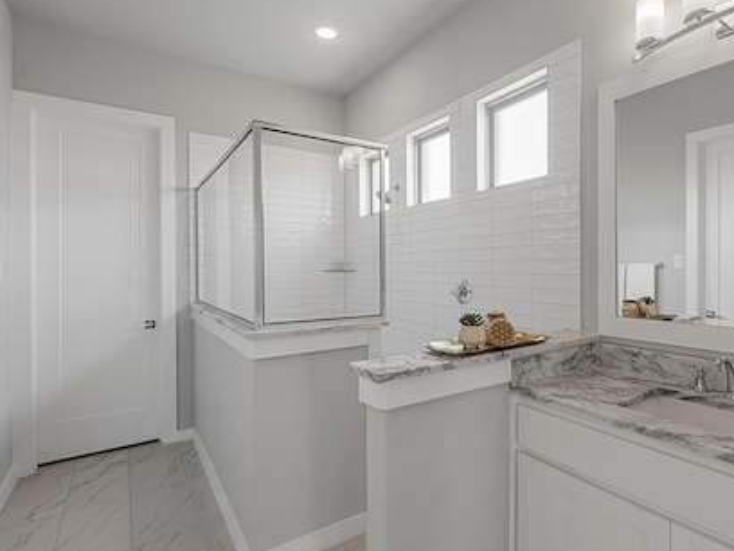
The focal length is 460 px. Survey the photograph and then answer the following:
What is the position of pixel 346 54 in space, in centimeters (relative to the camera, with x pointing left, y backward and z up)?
(12, -334, 160)

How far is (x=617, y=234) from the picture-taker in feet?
5.76

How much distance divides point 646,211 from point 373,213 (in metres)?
1.40

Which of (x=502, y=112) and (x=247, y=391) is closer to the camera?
(x=247, y=391)

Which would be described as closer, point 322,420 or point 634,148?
point 634,148

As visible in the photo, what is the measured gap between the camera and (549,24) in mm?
2057

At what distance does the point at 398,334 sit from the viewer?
3.35 metres

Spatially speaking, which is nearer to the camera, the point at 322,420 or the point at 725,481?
the point at 725,481

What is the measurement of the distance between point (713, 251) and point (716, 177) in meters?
0.26

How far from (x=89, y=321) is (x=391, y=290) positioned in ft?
6.77

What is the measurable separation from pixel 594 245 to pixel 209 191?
8.16ft

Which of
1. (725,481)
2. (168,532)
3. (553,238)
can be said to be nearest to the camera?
(725,481)

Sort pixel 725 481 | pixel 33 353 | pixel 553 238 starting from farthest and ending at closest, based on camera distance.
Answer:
pixel 33 353 > pixel 553 238 > pixel 725 481

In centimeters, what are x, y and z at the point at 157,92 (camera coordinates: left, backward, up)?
(146, -358, 133)

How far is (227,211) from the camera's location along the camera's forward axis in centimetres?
274

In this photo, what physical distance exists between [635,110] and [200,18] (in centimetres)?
264

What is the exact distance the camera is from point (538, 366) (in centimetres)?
167

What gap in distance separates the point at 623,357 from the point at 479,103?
62.6 inches

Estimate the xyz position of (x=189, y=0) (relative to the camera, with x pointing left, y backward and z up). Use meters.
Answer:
(0.99, -2.82, 1.60)

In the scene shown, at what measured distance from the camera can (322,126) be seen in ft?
13.5

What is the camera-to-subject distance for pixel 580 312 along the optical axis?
6.43 feet

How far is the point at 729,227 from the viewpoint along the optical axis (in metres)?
1.39

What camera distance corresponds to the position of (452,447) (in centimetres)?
153
